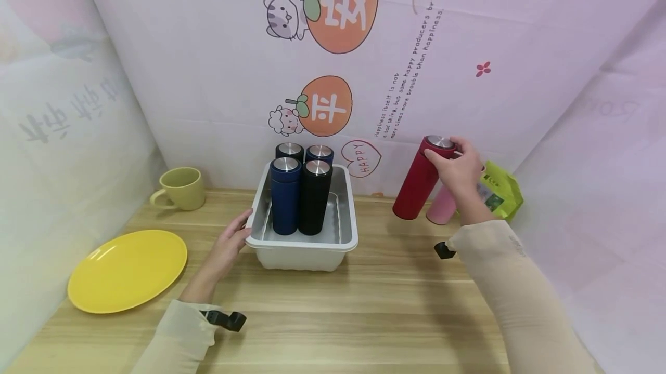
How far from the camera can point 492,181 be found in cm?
65.5

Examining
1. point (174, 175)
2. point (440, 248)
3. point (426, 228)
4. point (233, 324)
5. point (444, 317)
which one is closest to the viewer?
point (233, 324)

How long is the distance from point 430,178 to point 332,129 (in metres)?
0.265

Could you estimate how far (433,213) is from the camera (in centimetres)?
72.0

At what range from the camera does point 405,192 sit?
0.572 m

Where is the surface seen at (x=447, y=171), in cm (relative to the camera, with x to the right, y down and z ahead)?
(20.8, -2.9, 42.7)

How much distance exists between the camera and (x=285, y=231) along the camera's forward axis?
62.0cm

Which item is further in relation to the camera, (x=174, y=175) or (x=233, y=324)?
(x=174, y=175)

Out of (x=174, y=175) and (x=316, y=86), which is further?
(x=174, y=175)

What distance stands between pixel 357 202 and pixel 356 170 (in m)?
0.108

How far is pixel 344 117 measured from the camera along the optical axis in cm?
59.3

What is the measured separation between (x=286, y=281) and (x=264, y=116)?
0.420 metres

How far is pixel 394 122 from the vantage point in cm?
60.4

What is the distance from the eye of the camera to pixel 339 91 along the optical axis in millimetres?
552

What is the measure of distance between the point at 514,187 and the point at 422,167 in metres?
0.269

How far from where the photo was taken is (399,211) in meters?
0.600

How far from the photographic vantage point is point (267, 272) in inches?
21.43

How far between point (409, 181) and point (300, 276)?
1.098 ft

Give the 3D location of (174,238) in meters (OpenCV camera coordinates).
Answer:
(-0.320, 0.123, 0.522)

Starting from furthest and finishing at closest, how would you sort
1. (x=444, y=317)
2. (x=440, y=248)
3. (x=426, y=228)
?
1. (x=426, y=228)
2. (x=444, y=317)
3. (x=440, y=248)

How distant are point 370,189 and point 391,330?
0.438 metres

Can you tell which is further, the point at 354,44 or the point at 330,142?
the point at 330,142

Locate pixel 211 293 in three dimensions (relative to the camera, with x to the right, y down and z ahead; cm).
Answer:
(-18.9, 19.4, 40.5)
